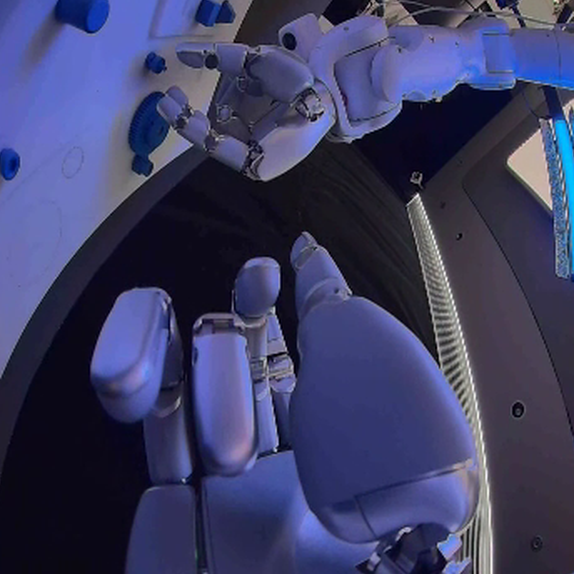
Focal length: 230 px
**Question:** Quick sanity check: the spot at pixel column 453, row 232 more than 1 m out from the camera? Return a boolean.
**Answer:** true

**Question:** Quick sanity check: the spot at pixel column 369, row 149 more than 1.7 m out from the camera? Return a boolean.
**Answer:** true

**Question:** Quick sanity check: the spot at pixel column 489, row 346 more than 2 m out from the camera? Return a boolean.
**Answer:** false

**Question:** Quick sanity check: the spot at pixel column 419, row 242 more than 1 m out from the camera? Return a boolean.
**Answer:** true

**Question:** Quick sanity check: the spot at pixel column 419, row 276 more than 0.99 m out from the camera? Return a boolean.
**Answer:** true

**Question:** Quick sanity check: the spot at pixel column 361, row 282 more than 3 m out from the camera? Return a boolean.
**Answer:** false

**Question:** How far is the spot at pixel column 429, row 147 located from the spot at pixel column 369, row 149?
**Answer:** 0.8 m

